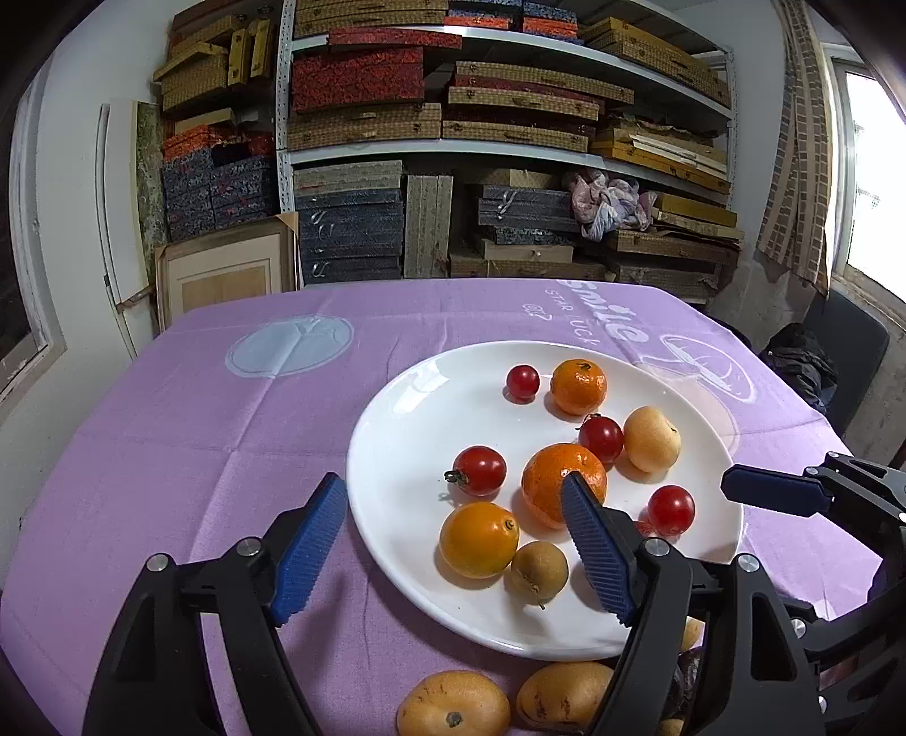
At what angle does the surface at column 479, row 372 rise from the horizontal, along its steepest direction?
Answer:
~44°
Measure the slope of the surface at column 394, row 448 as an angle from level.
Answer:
~42°
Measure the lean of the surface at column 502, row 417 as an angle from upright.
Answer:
~87°
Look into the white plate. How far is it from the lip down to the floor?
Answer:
~32 millimeters
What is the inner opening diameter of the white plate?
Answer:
~249 millimeters
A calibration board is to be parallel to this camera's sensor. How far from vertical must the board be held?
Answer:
~32°
